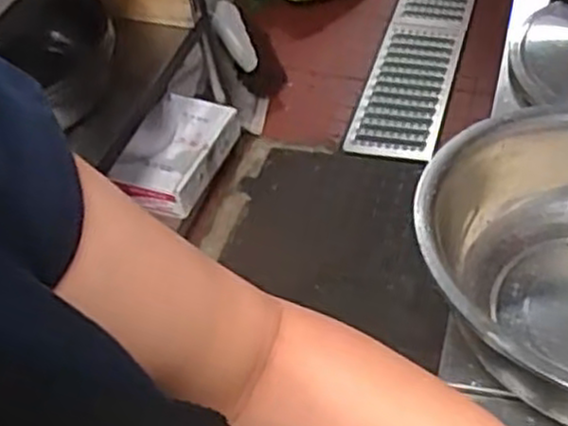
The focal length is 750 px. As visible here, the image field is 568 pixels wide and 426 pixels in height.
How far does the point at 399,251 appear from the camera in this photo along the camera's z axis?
69.50 inches

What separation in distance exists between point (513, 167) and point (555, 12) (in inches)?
13.08

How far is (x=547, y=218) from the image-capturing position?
0.714m

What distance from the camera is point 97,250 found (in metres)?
0.299

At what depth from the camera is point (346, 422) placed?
0.368m

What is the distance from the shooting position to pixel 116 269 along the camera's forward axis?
1.007 ft

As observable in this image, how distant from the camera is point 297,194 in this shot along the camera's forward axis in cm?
186.4

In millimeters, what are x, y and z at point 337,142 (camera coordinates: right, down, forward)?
(149, -187, 2006)

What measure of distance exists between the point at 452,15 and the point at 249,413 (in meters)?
2.060

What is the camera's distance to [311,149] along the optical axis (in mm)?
1994

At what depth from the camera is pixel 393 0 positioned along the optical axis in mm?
2337

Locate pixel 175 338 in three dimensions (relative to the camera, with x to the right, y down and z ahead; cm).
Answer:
(-4.2, 5.2, 33.2)

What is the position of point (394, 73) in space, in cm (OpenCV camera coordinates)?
(32.1, -40.2, 214.5)

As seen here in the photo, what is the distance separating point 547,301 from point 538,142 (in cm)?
16.9

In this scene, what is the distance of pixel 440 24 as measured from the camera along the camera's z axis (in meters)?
2.214

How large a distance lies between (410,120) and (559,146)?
4.244 feet
